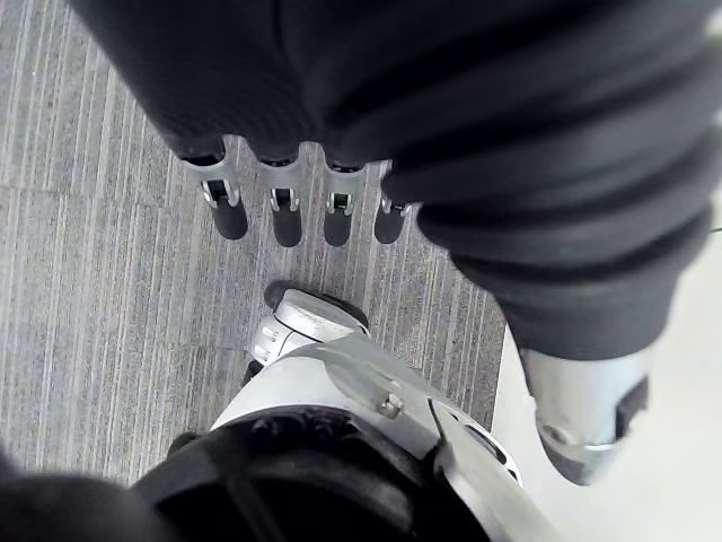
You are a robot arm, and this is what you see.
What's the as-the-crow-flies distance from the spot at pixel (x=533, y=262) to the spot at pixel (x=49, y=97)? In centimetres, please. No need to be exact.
Around 74 centimeters
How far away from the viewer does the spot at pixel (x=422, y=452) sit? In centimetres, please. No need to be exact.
Around 9 centimeters
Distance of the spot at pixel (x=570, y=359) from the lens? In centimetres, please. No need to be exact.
Around 8 centimeters
